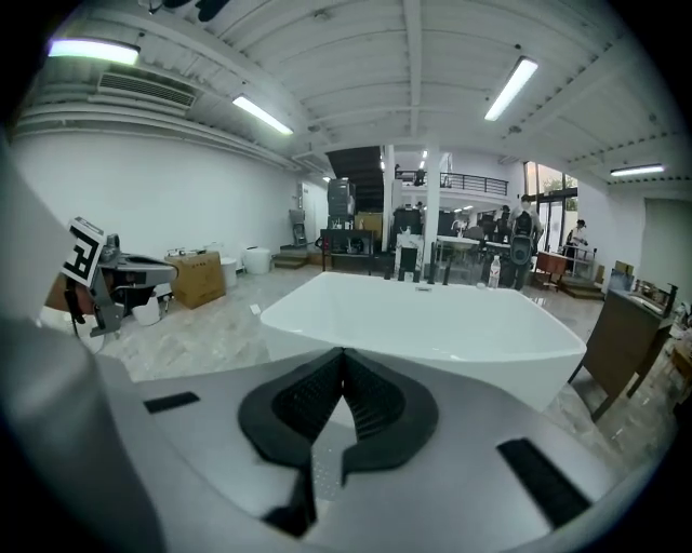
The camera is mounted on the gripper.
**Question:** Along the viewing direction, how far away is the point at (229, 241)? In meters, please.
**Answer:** about 2.717 meters

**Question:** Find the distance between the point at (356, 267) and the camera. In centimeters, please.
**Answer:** about 338.6 centimeters

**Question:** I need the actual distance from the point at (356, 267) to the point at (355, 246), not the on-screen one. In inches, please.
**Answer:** about 17.0 inches

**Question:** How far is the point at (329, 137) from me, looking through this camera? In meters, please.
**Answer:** about 2.710 meters

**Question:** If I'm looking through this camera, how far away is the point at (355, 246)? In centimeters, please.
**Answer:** about 339.1 centimeters

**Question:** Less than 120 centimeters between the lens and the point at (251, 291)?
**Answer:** no

